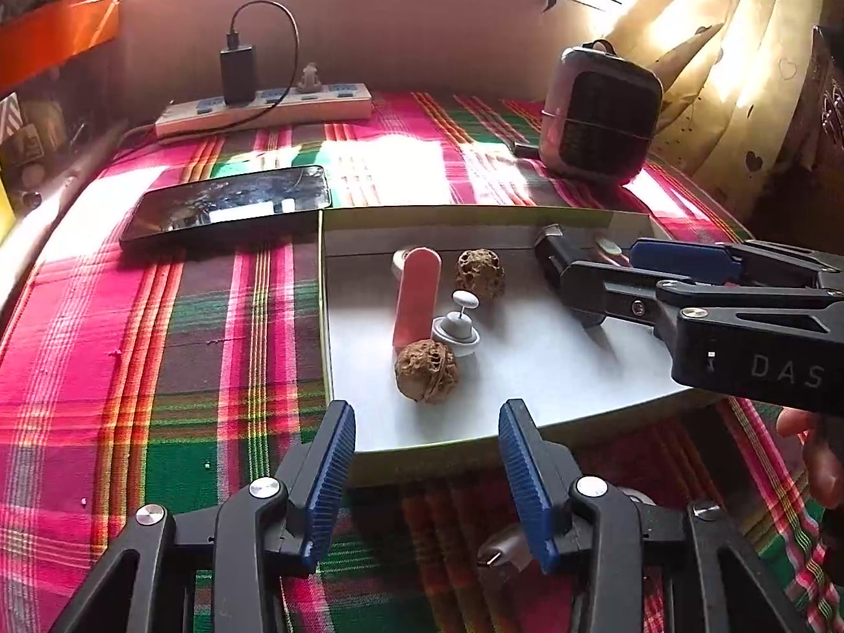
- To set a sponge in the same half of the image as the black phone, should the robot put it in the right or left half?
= left
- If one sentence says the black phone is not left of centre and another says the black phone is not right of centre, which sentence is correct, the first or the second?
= the second
